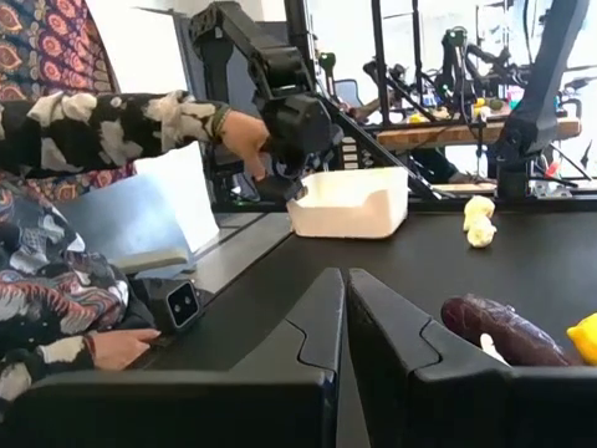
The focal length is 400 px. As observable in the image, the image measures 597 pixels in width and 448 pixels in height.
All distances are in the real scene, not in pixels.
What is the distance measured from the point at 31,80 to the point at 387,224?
1682 mm

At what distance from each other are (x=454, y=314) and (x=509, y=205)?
1.265 feet

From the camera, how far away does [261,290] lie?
535 mm

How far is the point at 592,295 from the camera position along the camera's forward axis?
1.297 ft

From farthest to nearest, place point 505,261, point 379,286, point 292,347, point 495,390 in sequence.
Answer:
point 505,261 > point 379,286 > point 292,347 > point 495,390

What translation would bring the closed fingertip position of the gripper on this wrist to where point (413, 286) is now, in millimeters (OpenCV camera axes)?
(122, 56, 368)

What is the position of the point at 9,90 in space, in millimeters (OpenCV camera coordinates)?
(-1109, -513, 1584)

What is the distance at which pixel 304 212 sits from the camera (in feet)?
2.21

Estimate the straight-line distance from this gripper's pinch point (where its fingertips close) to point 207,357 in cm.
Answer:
34.4

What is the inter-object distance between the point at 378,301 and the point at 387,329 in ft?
0.04

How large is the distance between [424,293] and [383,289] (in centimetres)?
39.2

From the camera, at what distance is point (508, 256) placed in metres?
0.50

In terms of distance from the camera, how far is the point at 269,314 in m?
0.48

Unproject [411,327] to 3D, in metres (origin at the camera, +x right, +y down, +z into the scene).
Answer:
(0.020, 0.019, 0.072)

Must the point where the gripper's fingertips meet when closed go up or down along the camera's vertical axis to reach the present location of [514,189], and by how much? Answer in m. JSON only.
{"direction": "up", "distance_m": 0.077}

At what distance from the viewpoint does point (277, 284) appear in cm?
54.3

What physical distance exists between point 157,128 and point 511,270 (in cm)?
44.8

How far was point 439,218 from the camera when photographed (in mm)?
677

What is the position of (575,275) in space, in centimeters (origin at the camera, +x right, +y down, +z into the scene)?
(30.9, 5.8, 43.5)

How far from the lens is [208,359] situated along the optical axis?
0.41m

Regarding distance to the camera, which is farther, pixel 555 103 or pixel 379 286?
pixel 555 103

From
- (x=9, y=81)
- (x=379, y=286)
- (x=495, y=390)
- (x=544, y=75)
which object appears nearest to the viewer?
(x=495, y=390)

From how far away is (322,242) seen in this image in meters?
0.67

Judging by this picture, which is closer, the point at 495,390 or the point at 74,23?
the point at 495,390

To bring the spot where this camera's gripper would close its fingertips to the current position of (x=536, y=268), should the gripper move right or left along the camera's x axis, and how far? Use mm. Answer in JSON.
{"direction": "right", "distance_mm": 267}

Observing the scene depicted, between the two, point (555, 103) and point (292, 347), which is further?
point (555, 103)

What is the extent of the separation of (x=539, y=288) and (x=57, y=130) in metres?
0.57
